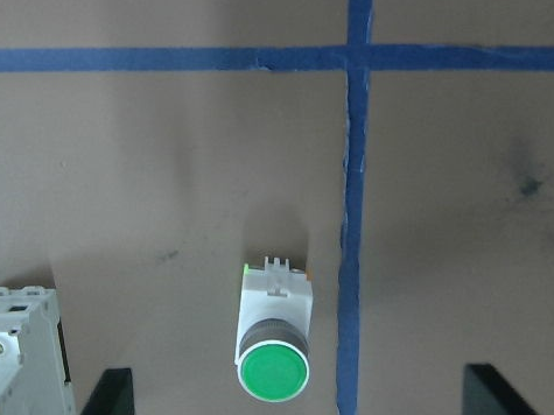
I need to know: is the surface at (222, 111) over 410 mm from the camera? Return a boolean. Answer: false
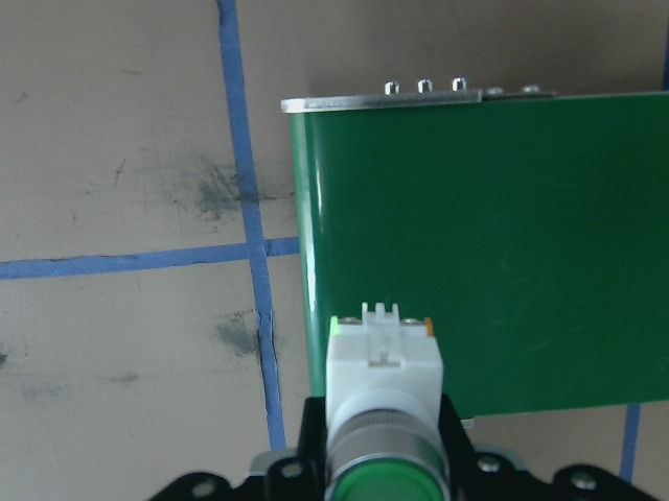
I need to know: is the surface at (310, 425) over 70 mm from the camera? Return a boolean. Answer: true
